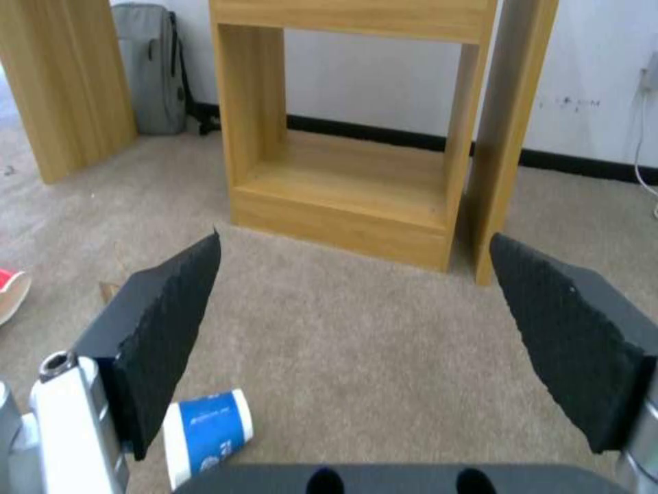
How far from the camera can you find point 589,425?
0.08 m

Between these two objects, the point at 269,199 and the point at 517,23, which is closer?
the point at 517,23

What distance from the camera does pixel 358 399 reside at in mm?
556

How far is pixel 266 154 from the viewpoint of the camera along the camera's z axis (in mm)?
1011

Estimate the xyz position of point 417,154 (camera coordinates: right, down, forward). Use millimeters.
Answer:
(278, -220, 1059)

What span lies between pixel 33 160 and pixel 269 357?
45.45 inches

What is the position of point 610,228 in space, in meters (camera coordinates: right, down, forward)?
(0.808, -0.037, 0.947)

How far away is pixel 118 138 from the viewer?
1271mm

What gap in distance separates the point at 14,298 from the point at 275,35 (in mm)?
796

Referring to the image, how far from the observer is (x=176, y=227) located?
89.7 cm

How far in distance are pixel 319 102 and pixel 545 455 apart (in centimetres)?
116.2

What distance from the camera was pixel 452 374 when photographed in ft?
1.95

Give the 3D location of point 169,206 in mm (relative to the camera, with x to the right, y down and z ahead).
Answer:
(-472, -88, 976)

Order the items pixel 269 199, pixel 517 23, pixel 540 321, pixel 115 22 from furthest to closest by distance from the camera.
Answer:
pixel 115 22
pixel 269 199
pixel 517 23
pixel 540 321

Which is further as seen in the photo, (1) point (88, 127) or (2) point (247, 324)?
(1) point (88, 127)

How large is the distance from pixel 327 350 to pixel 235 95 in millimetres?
518

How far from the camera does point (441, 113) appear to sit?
124.8 cm

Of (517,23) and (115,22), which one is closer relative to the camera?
(517,23)

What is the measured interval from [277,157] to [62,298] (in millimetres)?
581

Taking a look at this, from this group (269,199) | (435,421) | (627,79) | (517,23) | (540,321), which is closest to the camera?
(540,321)

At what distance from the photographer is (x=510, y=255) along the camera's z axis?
0.11m

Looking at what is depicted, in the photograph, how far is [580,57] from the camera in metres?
1.07

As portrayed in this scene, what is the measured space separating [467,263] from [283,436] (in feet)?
1.80
